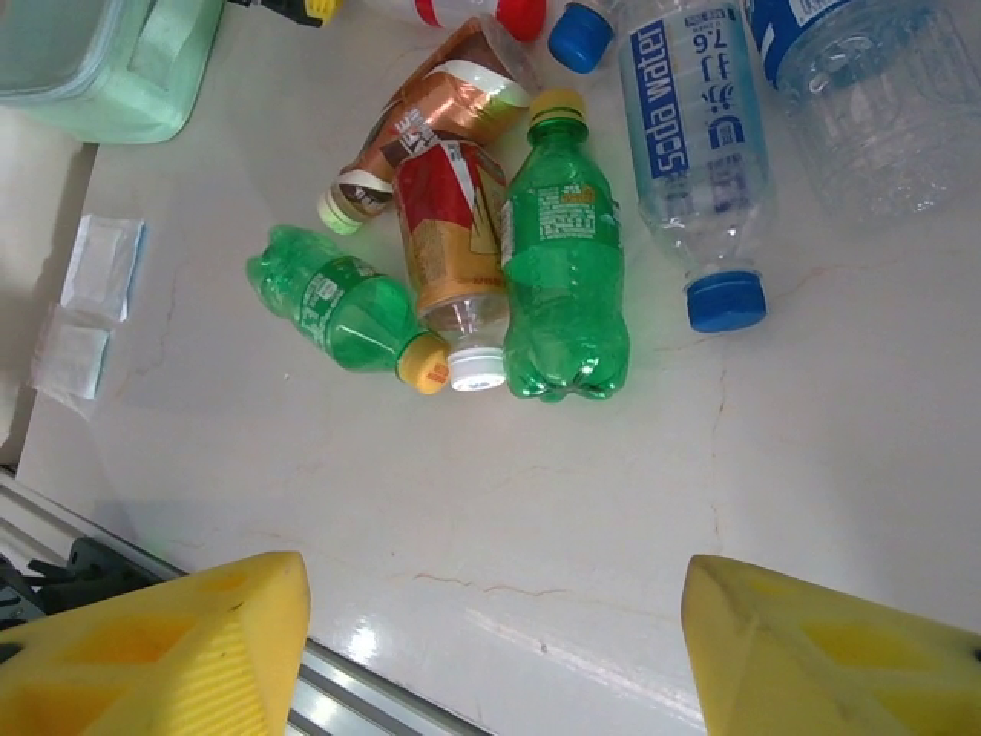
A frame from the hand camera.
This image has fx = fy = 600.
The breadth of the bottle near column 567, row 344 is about 2.2 inches.
